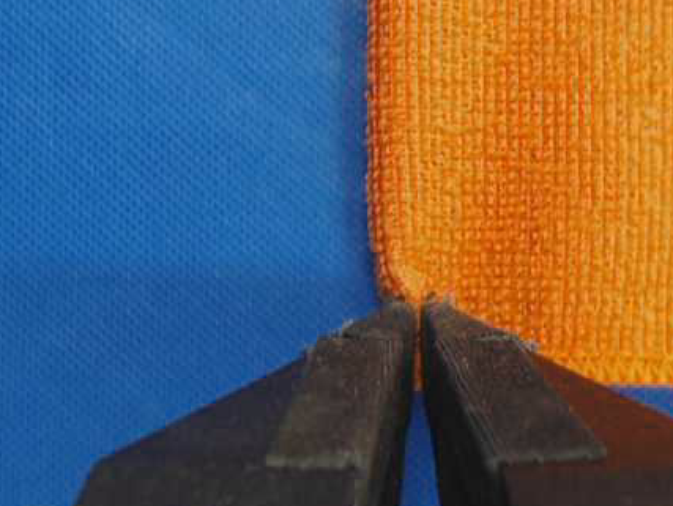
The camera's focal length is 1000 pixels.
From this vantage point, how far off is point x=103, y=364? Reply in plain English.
Point x=103, y=364 sits about 156 mm away.
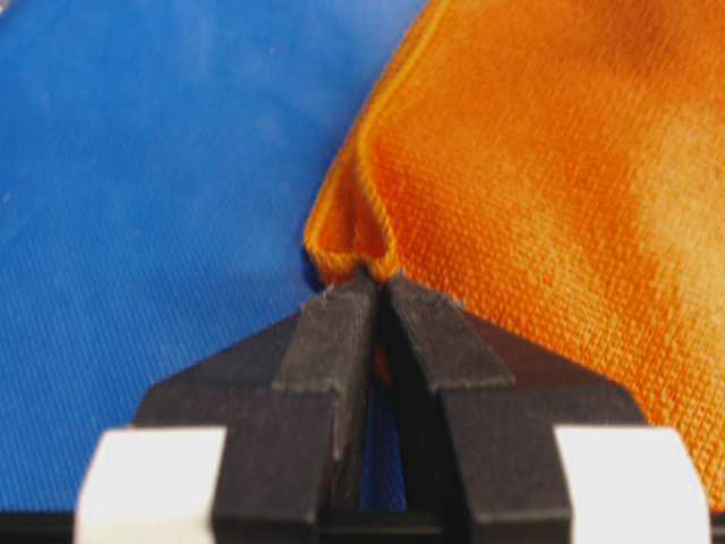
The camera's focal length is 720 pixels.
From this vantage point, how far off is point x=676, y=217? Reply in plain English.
Point x=676, y=217 sits about 160 mm away.
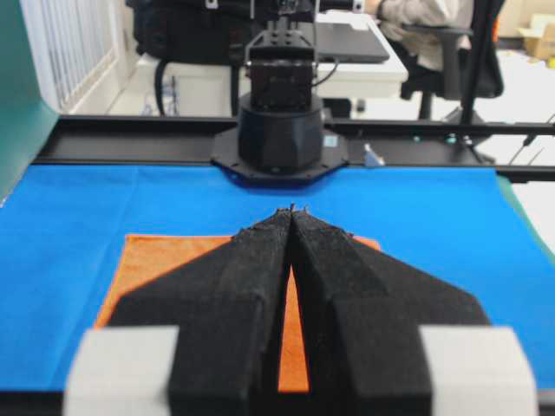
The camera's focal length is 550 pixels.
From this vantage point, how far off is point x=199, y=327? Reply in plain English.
Point x=199, y=327 sits about 74 mm away.
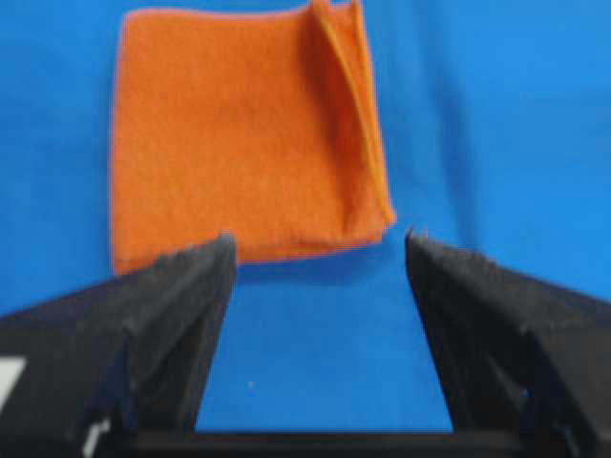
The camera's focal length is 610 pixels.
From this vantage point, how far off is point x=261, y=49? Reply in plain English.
Point x=261, y=49 sits about 348 mm away.
